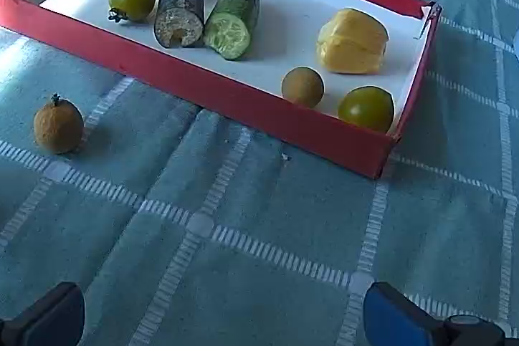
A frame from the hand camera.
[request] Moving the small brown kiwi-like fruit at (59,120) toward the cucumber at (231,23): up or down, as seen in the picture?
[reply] up
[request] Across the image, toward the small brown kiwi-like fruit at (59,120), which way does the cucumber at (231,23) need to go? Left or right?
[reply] left
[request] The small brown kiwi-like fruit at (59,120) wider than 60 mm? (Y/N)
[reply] N
